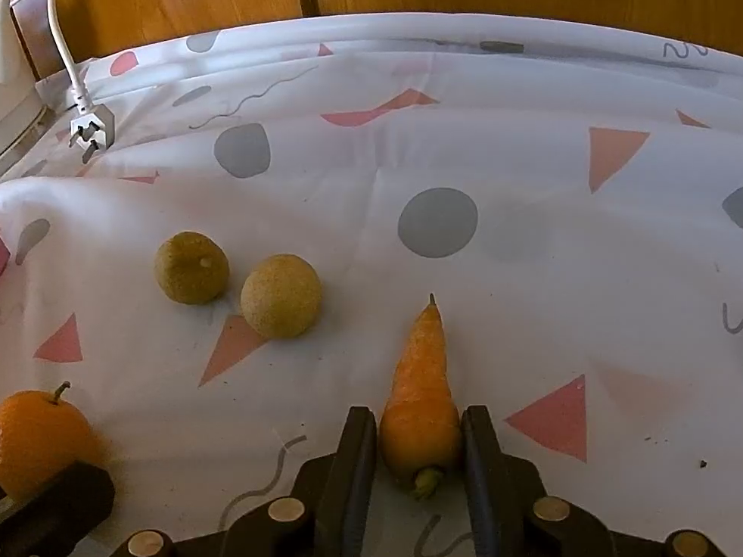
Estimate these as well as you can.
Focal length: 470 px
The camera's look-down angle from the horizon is 49°.
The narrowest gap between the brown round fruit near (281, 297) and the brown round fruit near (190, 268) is 1.7 centimeters.
